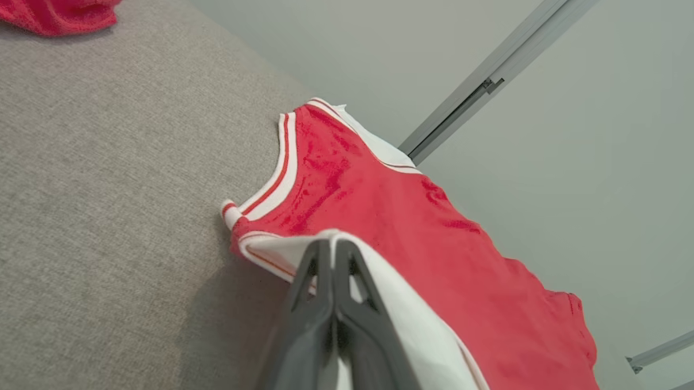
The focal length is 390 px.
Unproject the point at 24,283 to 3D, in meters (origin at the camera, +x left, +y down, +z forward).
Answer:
(0.120, 0.033, 0.138)

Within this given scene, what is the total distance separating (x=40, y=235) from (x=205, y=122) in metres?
0.131

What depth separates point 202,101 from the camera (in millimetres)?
276

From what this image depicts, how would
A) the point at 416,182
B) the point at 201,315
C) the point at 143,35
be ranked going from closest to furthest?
the point at 201,315 → the point at 143,35 → the point at 416,182

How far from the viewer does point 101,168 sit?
0.187 metres

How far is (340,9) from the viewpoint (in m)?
0.663

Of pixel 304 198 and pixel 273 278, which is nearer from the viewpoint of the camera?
pixel 273 278

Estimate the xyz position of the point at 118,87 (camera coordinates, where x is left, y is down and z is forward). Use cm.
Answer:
(13.5, -6.4, 23.1)

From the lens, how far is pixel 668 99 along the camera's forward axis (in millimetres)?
734

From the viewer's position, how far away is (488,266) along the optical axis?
1.307 feet

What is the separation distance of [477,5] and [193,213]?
0.631 m

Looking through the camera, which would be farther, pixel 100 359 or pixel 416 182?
pixel 416 182

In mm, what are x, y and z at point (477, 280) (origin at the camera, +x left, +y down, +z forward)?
(-124, 82, 366)

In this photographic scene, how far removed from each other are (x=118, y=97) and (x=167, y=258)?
0.109 m

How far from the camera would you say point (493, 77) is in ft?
2.416

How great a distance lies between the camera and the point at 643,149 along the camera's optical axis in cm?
79.1

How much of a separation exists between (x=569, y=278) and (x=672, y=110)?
0.456 m

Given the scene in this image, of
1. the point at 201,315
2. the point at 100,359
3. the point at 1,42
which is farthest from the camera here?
the point at 1,42

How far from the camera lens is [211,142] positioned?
25.1cm

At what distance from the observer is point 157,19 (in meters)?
0.319

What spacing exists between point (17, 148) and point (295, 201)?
148 mm

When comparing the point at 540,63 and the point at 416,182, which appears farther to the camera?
the point at 540,63

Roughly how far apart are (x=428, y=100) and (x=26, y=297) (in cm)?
70.6
